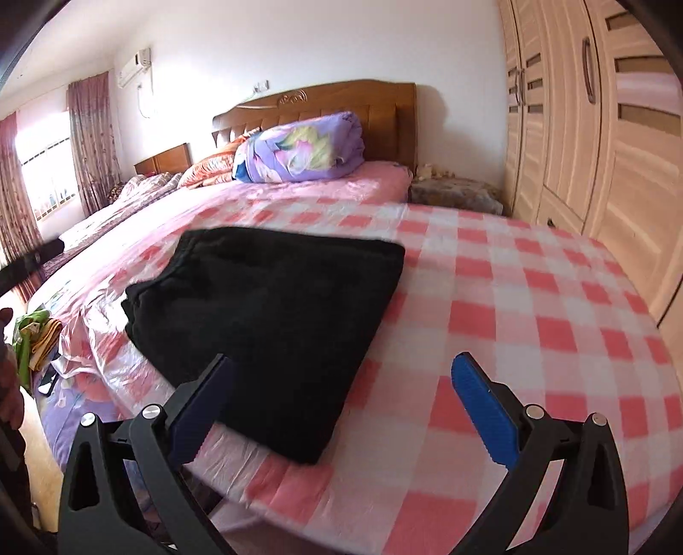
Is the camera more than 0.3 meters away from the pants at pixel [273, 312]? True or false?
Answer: False.
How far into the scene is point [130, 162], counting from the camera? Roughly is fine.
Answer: Approx. 2.76 meters.
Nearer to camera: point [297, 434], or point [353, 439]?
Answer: Point [297, 434].
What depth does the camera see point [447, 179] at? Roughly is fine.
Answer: Approx. 1.56 meters.
